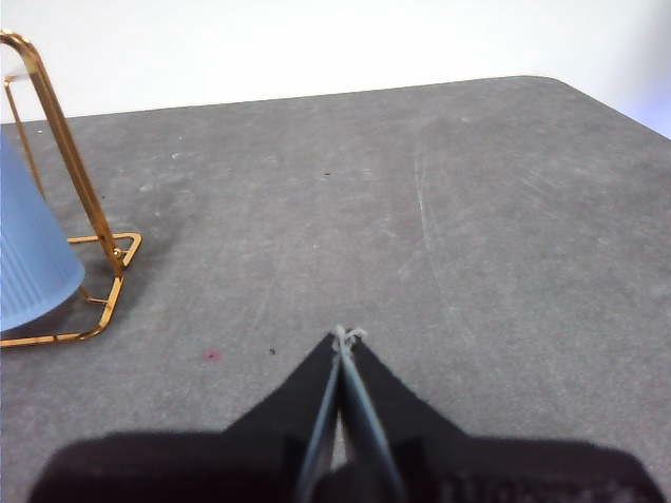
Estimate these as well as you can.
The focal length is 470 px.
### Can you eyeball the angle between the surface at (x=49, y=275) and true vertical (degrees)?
Roughly 9 deg.

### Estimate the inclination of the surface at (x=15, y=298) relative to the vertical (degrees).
Roughly 12 deg.

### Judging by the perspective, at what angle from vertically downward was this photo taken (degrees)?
Roughly 55 deg.

